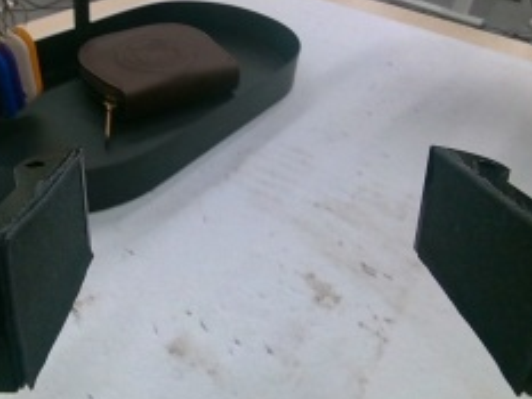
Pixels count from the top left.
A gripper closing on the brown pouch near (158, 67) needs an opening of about 104 millimeters.
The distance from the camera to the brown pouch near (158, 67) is 350 millimeters.
